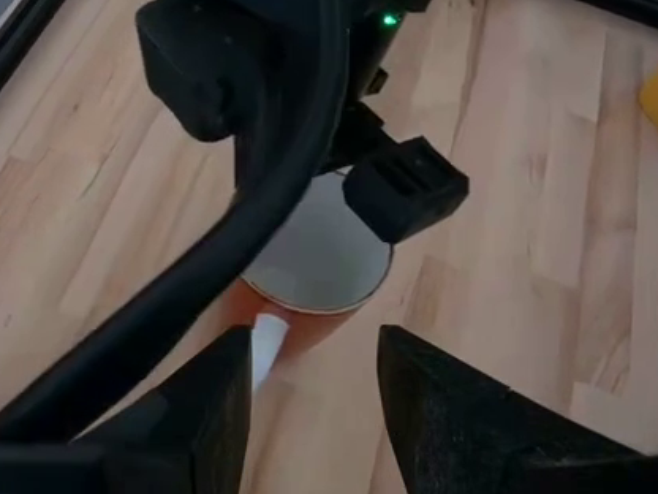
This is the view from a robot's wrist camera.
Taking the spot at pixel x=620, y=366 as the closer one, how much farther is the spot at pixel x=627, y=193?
Approximately 79 mm.
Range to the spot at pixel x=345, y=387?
Approximately 379 mm.
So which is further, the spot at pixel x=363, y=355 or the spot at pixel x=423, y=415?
The spot at pixel x=363, y=355.
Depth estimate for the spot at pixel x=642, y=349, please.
Approximately 449 mm.
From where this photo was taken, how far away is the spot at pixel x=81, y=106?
Approximately 426 mm.
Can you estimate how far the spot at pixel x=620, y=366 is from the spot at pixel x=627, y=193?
Approximately 173 mm.
